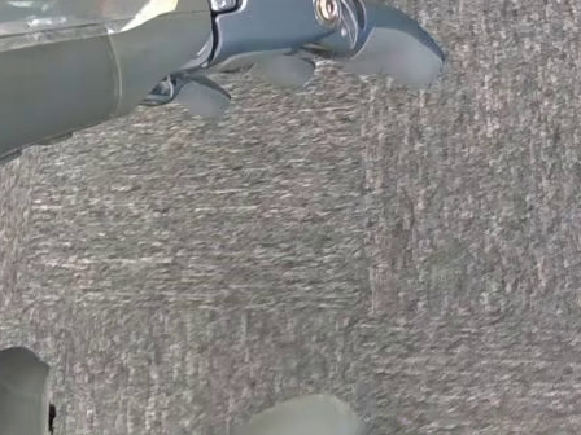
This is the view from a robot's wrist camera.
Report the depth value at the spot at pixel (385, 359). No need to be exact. ~672 millimeters
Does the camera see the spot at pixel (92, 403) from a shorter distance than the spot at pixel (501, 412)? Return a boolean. False
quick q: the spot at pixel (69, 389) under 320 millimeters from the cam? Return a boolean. False
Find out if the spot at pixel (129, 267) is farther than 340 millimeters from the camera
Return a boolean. True
